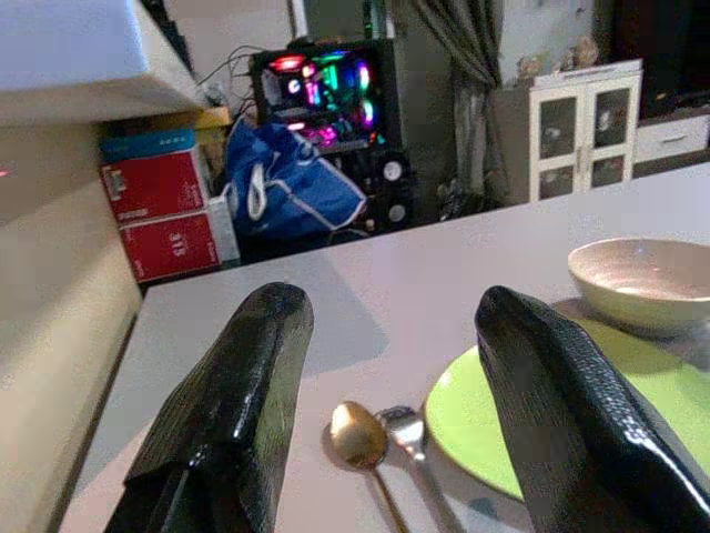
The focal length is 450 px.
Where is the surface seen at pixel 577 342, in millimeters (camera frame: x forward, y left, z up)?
(71, -34, -12)

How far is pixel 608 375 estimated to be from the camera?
0.214 feet

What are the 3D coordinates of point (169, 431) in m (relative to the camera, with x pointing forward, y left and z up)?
(0.062, 0.026, -0.022)

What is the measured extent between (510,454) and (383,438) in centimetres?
26.3

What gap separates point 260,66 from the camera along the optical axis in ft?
3.878

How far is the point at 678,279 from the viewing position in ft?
1.506

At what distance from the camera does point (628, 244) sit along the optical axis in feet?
1.613

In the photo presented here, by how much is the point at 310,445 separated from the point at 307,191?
627 millimetres

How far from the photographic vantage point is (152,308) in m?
0.665

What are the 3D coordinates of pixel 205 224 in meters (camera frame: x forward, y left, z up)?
(0.807, 0.276, 0.077)

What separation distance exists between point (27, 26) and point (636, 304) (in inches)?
17.41

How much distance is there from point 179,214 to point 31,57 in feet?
2.047

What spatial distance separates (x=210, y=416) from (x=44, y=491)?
1.396 ft

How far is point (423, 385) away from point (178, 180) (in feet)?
1.908

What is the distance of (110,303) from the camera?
0.635m

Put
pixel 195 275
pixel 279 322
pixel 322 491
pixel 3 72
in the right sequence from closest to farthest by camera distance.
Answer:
pixel 279 322 → pixel 3 72 → pixel 322 491 → pixel 195 275

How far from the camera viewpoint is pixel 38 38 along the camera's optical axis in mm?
187

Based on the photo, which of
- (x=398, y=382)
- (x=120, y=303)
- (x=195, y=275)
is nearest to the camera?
(x=398, y=382)

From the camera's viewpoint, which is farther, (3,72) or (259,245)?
(259,245)

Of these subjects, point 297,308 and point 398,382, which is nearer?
point 297,308

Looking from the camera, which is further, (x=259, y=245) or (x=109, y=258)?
(x=259, y=245)

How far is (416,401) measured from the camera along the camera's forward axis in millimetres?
382

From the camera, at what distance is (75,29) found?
0.188m
